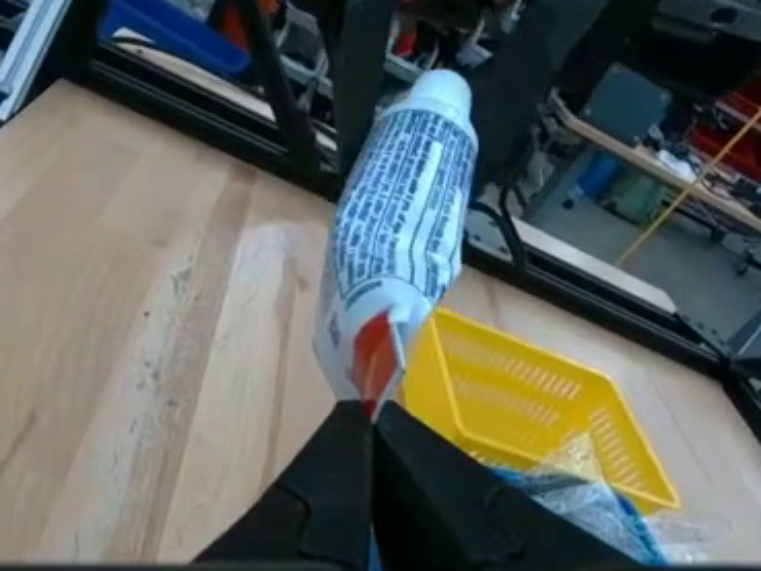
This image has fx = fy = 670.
gripper aperture needed for the white toothpaste tube seen at (x=399, y=229), in centimetres? Reply in plain English.
The true width of the white toothpaste tube seen at (x=399, y=229) is 2.3 centimetres.
